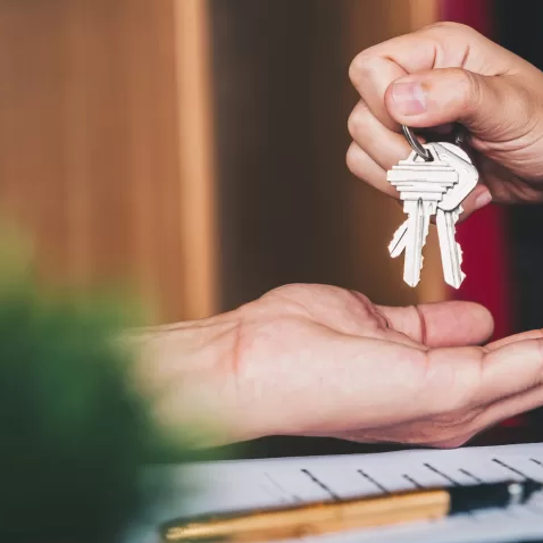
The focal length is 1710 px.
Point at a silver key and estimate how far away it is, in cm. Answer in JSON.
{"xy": [453, 210], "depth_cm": 72.7}
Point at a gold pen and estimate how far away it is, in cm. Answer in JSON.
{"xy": [340, 514], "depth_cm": 54.7}
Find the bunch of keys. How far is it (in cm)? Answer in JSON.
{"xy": [427, 199], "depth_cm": 71.0}
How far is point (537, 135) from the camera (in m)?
0.776
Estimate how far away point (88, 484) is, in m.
0.502
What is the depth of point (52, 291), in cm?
51.7
